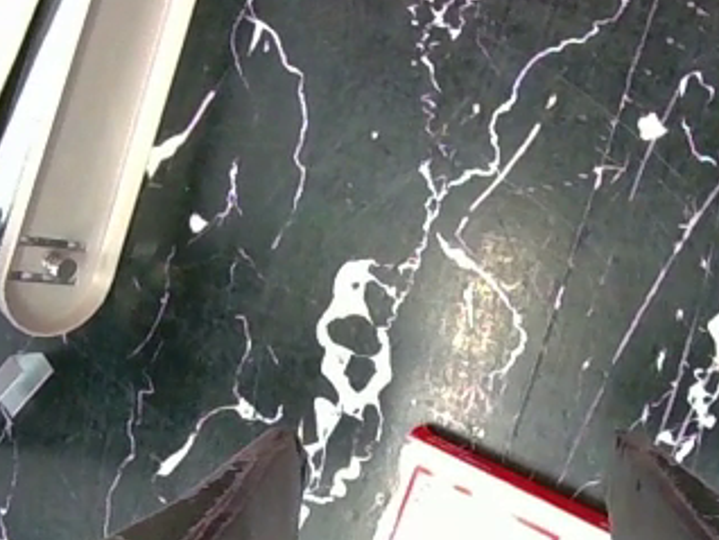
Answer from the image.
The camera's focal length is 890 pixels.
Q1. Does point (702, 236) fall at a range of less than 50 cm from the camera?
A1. Yes.

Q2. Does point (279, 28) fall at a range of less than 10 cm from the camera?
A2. No.

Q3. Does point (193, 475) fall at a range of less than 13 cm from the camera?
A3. No.

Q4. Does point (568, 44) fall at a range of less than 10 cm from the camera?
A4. No.

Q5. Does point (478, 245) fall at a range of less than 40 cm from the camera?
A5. Yes.

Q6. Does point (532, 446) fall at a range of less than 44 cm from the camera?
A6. Yes.

